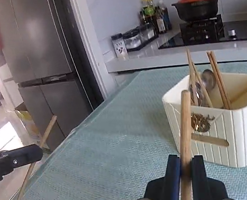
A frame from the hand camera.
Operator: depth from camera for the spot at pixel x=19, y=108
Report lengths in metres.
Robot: It's 2.02 m away.
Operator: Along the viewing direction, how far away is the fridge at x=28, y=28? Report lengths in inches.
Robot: I'd estimate 48 in.
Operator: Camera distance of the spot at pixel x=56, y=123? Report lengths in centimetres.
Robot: Depth: 157 cm.
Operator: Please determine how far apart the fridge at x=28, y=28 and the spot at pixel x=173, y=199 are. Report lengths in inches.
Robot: Close to 54 in.
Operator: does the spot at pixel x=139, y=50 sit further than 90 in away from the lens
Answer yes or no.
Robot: No
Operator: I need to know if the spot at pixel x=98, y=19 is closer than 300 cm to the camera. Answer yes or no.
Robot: Yes
